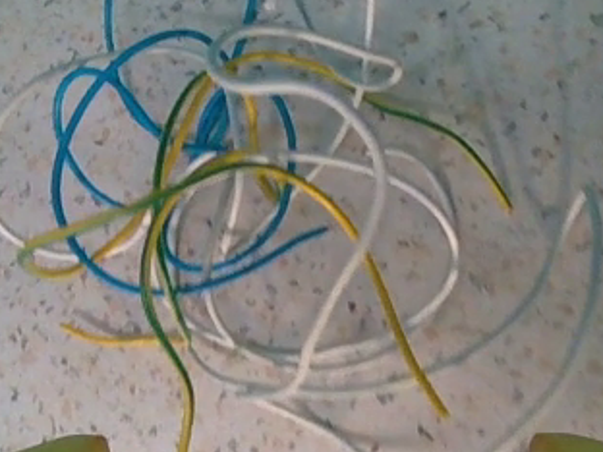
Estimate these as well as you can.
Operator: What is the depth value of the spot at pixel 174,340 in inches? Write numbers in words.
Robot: Eight inches
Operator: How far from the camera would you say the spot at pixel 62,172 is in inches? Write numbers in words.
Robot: Nine inches
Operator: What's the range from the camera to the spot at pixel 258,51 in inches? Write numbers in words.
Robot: Eight inches
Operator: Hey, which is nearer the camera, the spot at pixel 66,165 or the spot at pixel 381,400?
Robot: The spot at pixel 381,400
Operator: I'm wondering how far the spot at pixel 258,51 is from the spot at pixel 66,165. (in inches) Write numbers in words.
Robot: Three inches
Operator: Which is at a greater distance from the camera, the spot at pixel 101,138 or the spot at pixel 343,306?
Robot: The spot at pixel 101,138
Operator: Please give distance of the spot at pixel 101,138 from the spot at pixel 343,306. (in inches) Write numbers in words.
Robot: Three inches
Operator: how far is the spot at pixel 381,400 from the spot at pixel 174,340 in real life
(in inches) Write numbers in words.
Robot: Two inches
